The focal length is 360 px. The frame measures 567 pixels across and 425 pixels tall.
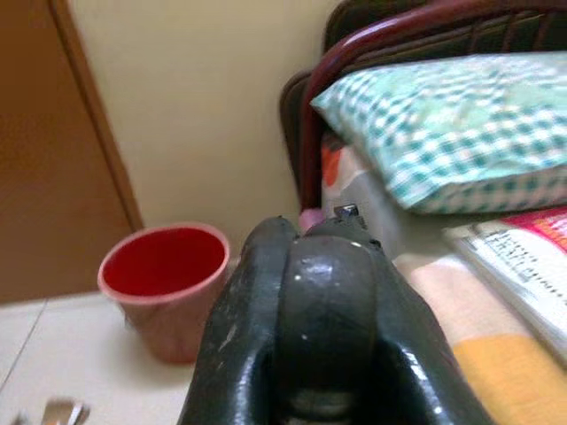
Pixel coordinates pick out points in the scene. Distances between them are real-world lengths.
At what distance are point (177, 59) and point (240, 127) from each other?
0.687ft

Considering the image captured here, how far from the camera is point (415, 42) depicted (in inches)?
29.42

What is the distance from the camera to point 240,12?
0.783 meters

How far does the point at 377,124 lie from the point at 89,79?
67.0 centimetres

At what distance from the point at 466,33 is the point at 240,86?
501 mm

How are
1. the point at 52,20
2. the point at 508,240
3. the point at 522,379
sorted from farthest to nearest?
the point at 52,20 > the point at 508,240 > the point at 522,379

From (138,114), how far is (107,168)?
17.2cm

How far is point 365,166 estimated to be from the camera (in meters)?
0.604

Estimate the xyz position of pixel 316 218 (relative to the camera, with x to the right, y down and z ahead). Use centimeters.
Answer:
(7.9, 2.3, 86.8)

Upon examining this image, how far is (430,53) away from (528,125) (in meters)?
0.373

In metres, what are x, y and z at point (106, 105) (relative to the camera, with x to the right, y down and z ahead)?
(-0.420, -0.244, 0.851)

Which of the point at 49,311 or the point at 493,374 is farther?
the point at 49,311

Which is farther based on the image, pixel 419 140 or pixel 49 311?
pixel 49 311

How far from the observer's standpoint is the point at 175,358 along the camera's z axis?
35.90 inches

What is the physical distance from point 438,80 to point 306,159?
13.79 inches

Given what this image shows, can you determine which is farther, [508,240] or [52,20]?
[52,20]

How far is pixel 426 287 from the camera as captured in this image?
1.367 ft

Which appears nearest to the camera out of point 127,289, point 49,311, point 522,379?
point 522,379

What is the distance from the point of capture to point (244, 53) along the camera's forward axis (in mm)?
823

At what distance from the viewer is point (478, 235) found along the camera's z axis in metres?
0.446

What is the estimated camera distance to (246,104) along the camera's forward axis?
877 mm

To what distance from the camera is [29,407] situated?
86.7 cm

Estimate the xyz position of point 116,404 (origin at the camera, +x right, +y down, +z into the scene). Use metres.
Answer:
(-0.403, 0.471, 0.864)
